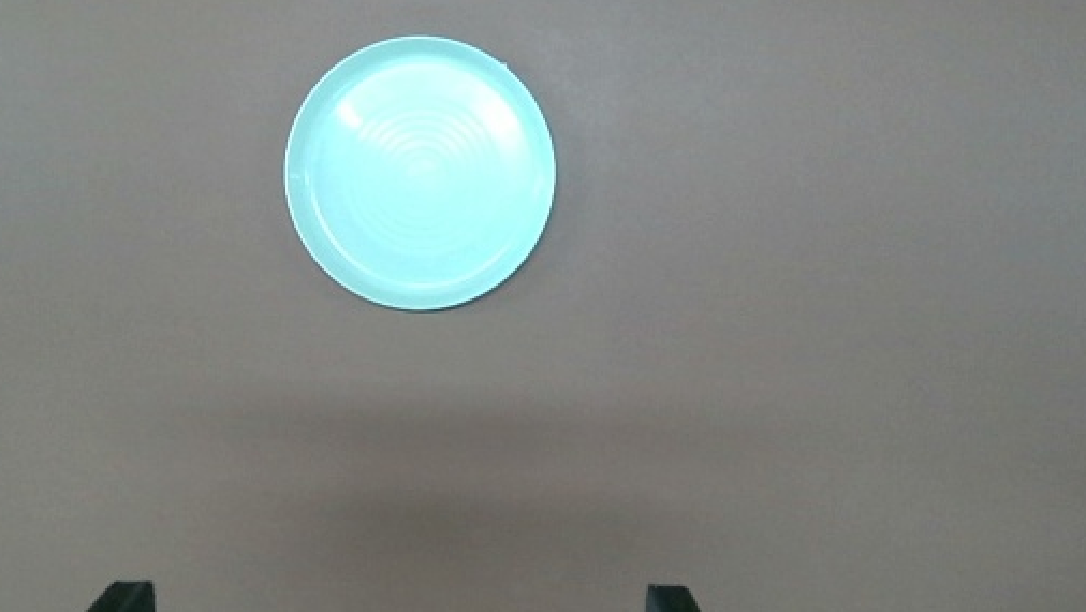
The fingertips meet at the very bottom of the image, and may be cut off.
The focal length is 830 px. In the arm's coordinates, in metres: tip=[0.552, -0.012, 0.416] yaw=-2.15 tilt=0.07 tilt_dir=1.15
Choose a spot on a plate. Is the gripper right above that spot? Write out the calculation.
Plate: pixel (417, 149)
Where the gripper would land: (484, 316)
Offset right in the image: about -0.045 m
Offset up in the image: about 0.118 m
Image right, in the arm's axes = (cos(yaw), sin(yaw)) = (cos(-2.15), sin(-2.15)) = (-0.547, -0.837)
Image up, in the arm's axes = (-sin(yaw), cos(yaw)) = (0.837, -0.547)
Move = offset right * image right + offset up * image up = -0.045 * (-0.547, -0.837) + 0.118 * (0.837, -0.547) = (0.123, -0.027) m
Target = tip + move = (0.552, -0.012) + (0.123, -0.027) = (0.675, -0.039) m
Length of the move = sqrt(0.123^2 + (-0.027)^2) = 0.126 m
Lined up (within 0.02 m)? 0.126 >= 0.02, so no
